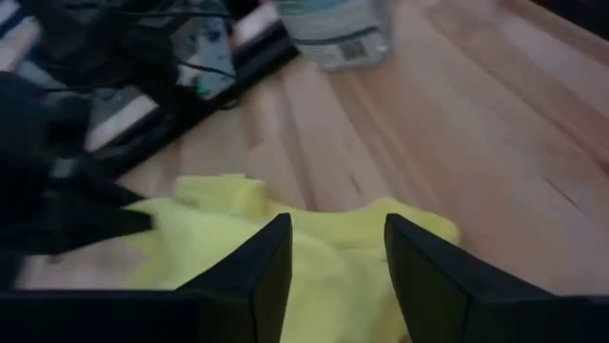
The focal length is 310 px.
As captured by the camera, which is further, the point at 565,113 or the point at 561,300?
the point at 565,113

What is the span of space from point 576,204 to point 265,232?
0.626 feet

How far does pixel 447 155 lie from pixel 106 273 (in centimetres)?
38.1

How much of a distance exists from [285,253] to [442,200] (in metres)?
0.158

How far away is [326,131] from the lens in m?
0.298

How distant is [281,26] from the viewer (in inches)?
15.83

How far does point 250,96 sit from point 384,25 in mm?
181

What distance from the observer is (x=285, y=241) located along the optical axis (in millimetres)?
91

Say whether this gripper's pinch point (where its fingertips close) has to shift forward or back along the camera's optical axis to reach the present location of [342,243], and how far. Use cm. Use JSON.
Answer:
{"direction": "forward", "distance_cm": 10.9}

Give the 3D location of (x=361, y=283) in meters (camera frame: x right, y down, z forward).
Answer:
(0.034, 0.068, 0.190)

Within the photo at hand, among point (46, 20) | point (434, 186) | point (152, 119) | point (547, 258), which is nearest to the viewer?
point (547, 258)

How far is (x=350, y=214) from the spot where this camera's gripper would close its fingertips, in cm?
12.5

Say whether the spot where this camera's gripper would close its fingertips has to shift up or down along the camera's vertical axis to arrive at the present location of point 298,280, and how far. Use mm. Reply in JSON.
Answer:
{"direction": "down", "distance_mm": 53}

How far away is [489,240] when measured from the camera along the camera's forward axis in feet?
0.620

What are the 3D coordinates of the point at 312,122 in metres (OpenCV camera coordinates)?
(0.007, -0.051, 0.313)

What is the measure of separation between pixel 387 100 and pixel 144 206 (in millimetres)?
231

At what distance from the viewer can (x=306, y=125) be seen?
0.314m

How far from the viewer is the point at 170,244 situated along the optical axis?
259 mm

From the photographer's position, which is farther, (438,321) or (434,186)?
(434,186)

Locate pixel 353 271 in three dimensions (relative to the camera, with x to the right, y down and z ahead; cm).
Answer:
(3.0, 6.2, 19.5)

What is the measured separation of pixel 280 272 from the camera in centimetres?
8.5

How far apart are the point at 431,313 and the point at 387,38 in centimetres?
27.6

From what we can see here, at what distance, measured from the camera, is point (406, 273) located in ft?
0.279

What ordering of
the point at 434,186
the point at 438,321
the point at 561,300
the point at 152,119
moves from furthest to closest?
the point at 152,119 > the point at 434,186 > the point at 438,321 > the point at 561,300

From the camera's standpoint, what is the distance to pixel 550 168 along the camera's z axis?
0.630 feet

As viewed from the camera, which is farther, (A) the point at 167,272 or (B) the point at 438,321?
(A) the point at 167,272

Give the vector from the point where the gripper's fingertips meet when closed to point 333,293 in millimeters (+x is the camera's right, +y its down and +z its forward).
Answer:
(7, 57, 83)
